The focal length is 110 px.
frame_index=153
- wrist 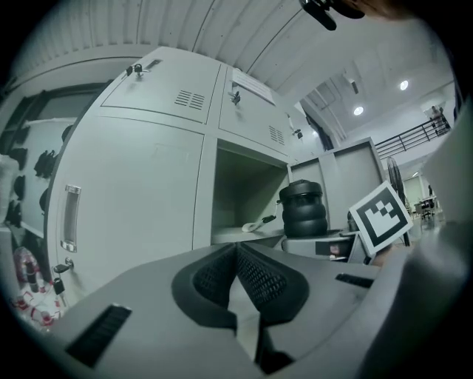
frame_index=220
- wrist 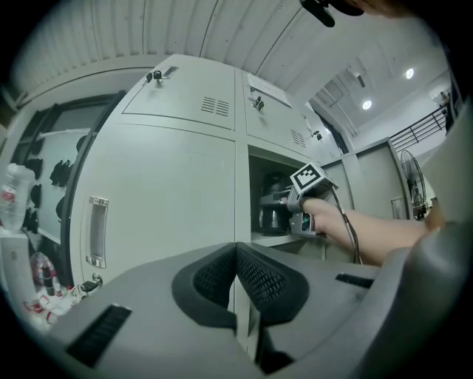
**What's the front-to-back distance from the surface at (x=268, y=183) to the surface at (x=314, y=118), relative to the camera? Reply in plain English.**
Along the optical axis, the surface at (x=314, y=118) is offset behind the surface at (x=268, y=183) by 7.6 inches.

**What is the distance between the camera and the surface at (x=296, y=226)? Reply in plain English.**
The camera sees the surface at (x=296, y=226) at a depth of 8.8 inches.

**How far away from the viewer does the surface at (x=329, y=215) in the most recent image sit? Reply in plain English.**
Relative to the camera, the surface at (x=329, y=215) in the most recent image sits at a depth of 7.7 inches.

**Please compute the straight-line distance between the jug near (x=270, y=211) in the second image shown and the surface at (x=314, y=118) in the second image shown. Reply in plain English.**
From the jug near (x=270, y=211) in the second image shown to the surface at (x=314, y=118) in the second image shown it is 25.8 inches.

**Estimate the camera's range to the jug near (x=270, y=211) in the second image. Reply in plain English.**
The distance between the lens and the jug near (x=270, y=211) in the second image is 11.9 inches.

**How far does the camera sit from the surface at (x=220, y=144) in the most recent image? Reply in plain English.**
The surface at (x=220, y=144) in the most recent image sits 8.6 inches from the camera.

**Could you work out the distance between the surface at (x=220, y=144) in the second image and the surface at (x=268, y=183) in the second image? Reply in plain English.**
The vector from the surface at (x=220, y=144) in the second image to the surface at (x=268, y=183) in the second image has a length of 7.6 inches.

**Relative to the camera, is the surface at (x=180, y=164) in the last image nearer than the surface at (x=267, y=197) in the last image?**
yes

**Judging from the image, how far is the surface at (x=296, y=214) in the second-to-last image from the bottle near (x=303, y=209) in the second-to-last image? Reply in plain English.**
A string stretched from the surface at (x=296, y=214) in the second-to-last image to the bottle near (x=303, y=209) in the second-to-last image would measure 0.6 inches.

